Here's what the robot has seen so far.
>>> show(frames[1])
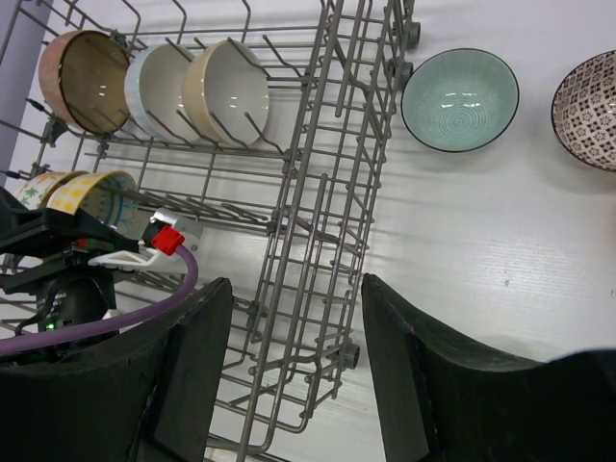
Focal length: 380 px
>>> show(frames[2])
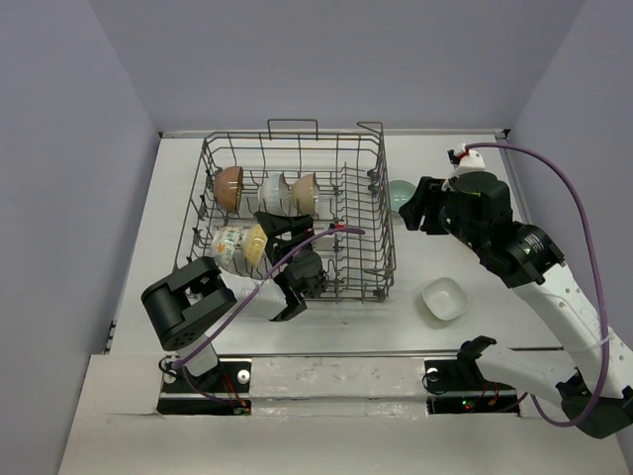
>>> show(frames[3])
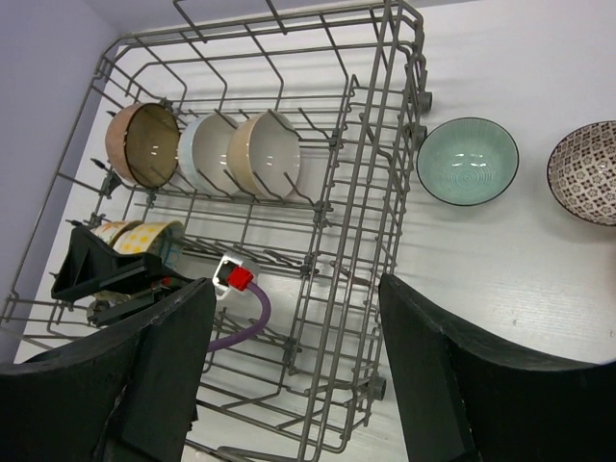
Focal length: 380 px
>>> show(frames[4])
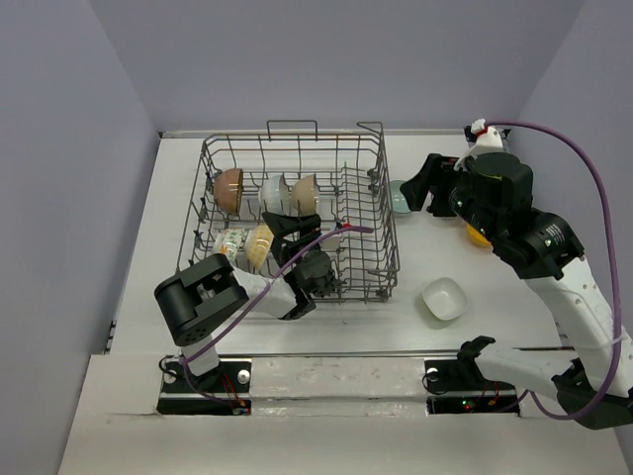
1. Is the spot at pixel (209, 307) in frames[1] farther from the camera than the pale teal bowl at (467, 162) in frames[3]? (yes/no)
no
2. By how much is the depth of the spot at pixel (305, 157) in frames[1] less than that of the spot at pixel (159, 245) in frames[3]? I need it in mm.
256mm
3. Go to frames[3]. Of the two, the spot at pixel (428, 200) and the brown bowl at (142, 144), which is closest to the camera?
the spot at pixel (428, 200)
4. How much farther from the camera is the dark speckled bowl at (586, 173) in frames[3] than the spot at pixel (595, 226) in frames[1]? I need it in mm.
60mm
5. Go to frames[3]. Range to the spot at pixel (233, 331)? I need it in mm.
~535mm
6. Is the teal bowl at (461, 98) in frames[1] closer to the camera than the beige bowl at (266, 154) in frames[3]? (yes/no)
yes
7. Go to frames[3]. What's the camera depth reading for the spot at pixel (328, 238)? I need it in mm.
~528mm
